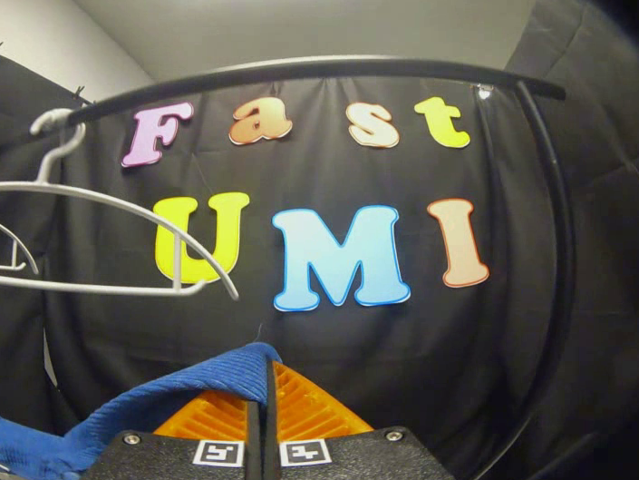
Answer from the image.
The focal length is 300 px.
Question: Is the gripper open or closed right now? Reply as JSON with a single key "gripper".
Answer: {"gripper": "closed"}

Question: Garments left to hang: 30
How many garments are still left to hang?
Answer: There are 30 garments left to hang.

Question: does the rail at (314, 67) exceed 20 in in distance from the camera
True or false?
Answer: False.

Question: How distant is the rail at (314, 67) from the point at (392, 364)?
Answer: Roughly 29.7 in.

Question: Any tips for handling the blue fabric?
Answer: Grip firmly, move slowly, avoid snagging.

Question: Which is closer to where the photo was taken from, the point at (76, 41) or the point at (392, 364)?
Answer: The point at (392, 364).

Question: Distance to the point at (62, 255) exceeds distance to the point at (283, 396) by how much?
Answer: Roughly 24.1 in.

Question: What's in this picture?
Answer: A gripper with orange fingers holds blue ribbed fabric in front of a black rack with a white hanger, with colourful letters spelling "Fast UMI" on a black curtain behind.

